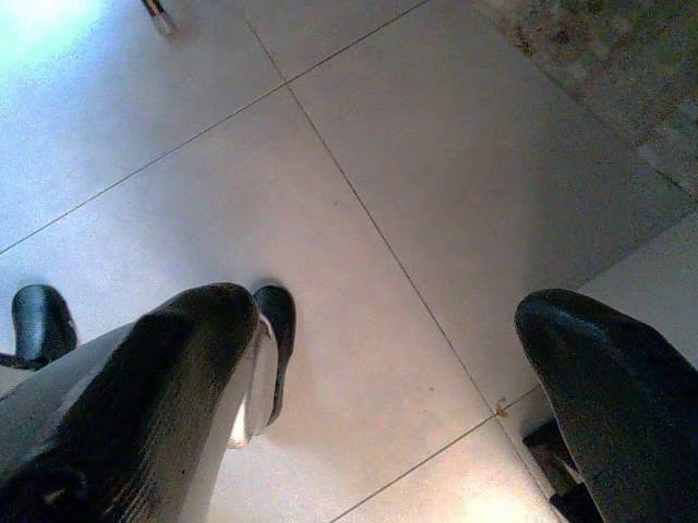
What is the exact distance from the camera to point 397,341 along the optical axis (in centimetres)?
63.6

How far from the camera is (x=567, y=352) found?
0.082m

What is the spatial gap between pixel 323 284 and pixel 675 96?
23.63 inches

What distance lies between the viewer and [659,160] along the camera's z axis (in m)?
0.659

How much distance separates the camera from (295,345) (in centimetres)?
63.3

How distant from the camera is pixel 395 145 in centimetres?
64.5

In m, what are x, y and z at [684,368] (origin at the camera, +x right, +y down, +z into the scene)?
(0.050, 0.017, 0.065)

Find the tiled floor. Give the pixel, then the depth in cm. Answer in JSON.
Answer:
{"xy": [360, 141], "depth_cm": 64.4}

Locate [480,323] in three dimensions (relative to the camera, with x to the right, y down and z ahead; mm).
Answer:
(192, 97, 639)

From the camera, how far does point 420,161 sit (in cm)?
64.5

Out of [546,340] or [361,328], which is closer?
[546,340]

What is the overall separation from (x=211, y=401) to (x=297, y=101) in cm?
61.8

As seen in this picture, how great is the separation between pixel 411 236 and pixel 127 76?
0.478 m

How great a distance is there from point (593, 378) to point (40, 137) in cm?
76.7

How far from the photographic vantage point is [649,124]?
659 mm

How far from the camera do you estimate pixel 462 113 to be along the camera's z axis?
0.653 metres
